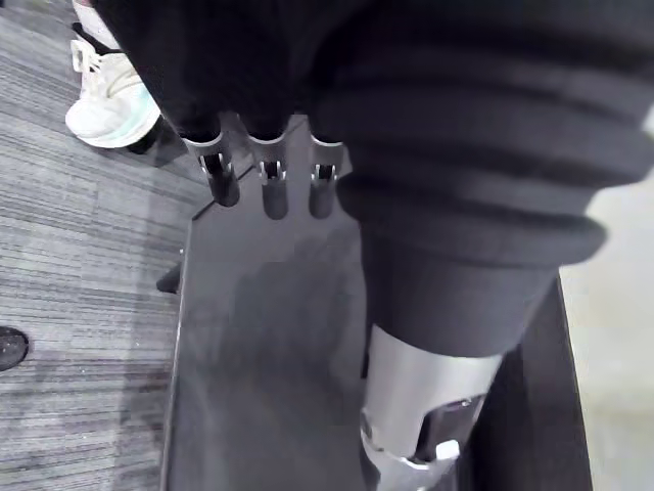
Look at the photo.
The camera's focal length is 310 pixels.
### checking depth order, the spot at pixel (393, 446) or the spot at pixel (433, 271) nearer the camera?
spot at pixel (433, 271)

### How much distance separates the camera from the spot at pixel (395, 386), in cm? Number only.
8.7

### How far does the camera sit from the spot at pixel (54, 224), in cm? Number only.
50.4

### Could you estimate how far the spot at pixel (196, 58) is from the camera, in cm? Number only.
5.4

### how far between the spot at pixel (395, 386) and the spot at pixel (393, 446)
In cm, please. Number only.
2.5

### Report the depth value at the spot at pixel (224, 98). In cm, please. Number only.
6.1

